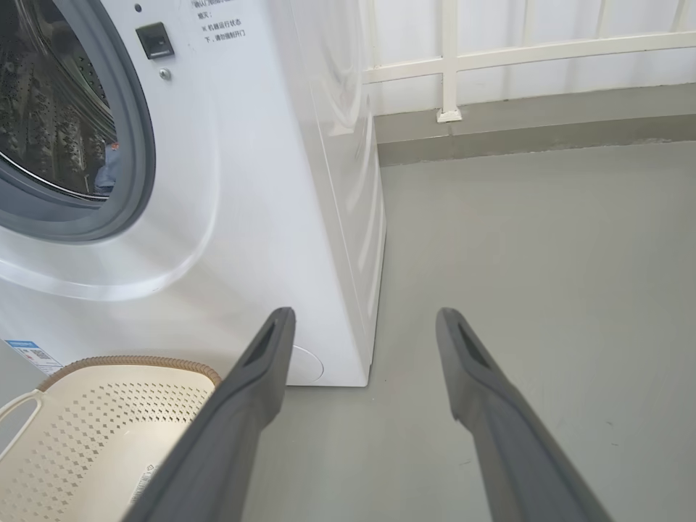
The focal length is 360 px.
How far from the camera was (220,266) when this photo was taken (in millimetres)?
356

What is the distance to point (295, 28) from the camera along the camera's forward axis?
9.57 inches

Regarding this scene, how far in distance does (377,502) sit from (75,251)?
43.6cm

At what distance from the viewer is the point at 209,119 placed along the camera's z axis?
0.872ft

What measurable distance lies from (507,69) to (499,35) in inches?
4.83

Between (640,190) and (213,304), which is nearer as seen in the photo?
(213,304)

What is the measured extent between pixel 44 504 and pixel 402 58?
1.13 metres

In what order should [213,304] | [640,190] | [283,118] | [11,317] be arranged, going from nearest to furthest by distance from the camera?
[283,118] → [213,304] → [11,317] → [640,190]

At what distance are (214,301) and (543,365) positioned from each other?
1.408 feet

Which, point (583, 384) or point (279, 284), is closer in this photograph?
point (279, 284)

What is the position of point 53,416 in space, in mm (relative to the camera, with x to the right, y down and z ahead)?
(-377, 199, 448)

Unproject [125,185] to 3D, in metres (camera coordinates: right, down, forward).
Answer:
(-0.203, -0.069, 0.323)

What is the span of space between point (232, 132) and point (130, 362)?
347 mm

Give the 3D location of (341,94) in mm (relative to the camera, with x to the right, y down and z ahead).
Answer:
(-8, -175, 373)

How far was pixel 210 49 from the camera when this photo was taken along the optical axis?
223 millimetres

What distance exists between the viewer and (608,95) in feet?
3.26

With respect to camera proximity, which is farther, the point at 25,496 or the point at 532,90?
the point at 532,90

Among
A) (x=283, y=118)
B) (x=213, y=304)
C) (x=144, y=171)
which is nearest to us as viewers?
(x=283, y=118)

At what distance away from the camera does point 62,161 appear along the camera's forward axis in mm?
488

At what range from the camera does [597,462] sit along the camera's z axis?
14.77 inches

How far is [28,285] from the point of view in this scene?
0.42 m

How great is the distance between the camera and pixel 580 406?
0.42 metres

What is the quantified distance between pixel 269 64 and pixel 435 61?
0.84 m
